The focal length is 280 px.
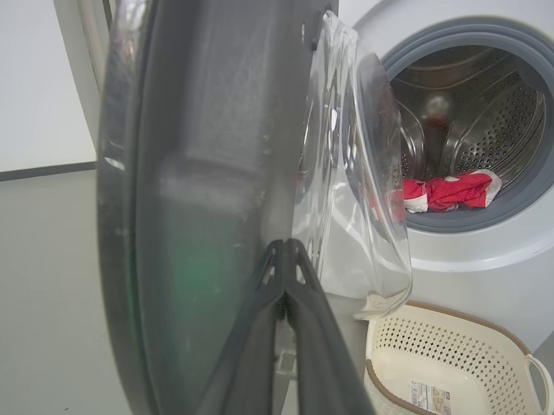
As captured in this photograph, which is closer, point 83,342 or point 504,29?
point 504,29

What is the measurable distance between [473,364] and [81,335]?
882 mm

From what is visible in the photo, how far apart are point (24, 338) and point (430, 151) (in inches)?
44.43

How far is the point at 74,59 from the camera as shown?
1.345m

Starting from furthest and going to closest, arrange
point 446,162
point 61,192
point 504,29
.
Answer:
1. point 61,192
2. point 446,162
3. point 504,29

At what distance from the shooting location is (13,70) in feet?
3.950

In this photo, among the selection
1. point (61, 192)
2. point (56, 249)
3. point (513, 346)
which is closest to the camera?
point (513, 346)

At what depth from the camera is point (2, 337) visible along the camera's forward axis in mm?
630

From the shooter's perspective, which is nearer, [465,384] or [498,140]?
[465,384]

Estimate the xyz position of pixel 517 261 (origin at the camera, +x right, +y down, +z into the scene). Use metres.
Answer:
(0.417, 0.093, 0.459)

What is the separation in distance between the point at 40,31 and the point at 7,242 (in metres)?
0.891

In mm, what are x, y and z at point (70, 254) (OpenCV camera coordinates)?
(-664, 152, 900)

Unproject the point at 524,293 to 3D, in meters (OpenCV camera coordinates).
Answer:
(0.453, 0.157, 0.478)

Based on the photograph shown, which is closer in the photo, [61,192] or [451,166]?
[451,166]

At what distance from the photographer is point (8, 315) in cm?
68.6

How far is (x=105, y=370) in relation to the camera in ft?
1.874

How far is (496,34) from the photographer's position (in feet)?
1.178

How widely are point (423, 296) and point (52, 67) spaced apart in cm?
167.2

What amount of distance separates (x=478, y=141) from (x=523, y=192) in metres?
0.349

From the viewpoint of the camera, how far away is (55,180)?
1390 millimetres

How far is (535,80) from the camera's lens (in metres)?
0.380

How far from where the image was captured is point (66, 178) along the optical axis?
140.3 centimetres

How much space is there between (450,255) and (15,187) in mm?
1781
